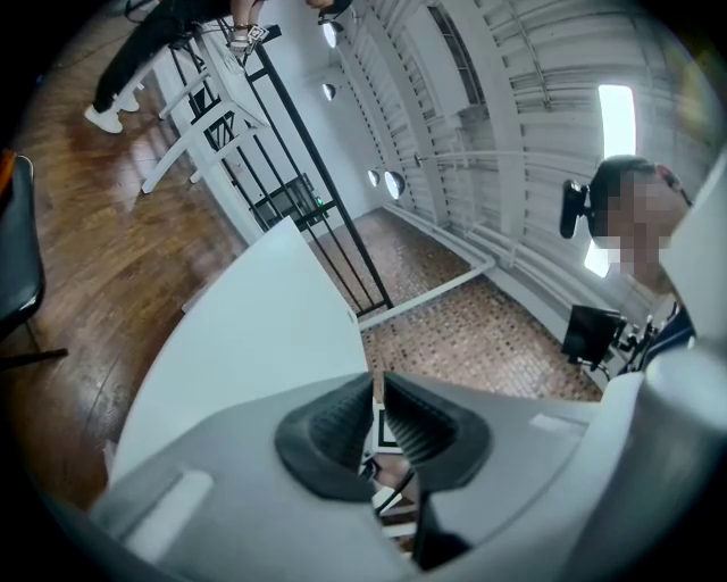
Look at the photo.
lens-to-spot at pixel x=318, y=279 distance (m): 0.6
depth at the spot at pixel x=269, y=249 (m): 0.3
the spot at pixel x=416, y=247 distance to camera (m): 3.0
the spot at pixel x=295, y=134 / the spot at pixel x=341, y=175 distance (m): 1.8
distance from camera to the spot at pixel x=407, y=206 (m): 4.4
